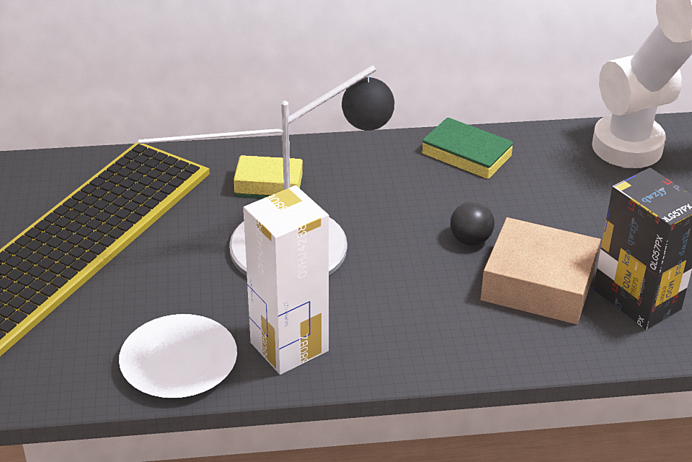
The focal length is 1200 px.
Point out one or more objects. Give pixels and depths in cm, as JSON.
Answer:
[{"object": "ball", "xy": [368, 104], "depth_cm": 148.0}]

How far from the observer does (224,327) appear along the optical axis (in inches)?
58.06

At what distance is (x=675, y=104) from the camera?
2.081 meters

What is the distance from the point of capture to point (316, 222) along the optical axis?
1.325 m

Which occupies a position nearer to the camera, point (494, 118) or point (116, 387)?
point (116, 387)

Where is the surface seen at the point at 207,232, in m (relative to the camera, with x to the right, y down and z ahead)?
(-0.188, 0.002, 1.639)

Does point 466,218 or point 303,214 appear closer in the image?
point 303,214

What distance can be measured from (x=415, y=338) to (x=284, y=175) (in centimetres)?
26.6

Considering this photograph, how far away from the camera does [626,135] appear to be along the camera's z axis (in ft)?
5.746

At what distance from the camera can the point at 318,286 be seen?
1.386 m

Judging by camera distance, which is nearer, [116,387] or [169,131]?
[116,387]

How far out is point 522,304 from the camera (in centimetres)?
151.8

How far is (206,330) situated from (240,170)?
30.4 centimetres

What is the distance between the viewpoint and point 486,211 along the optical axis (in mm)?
1594

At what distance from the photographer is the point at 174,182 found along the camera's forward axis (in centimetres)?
169.8

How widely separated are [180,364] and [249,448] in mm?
1118

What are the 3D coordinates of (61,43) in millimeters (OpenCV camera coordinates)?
(-442, -291, 1871)

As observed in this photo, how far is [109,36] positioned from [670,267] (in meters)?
0.935
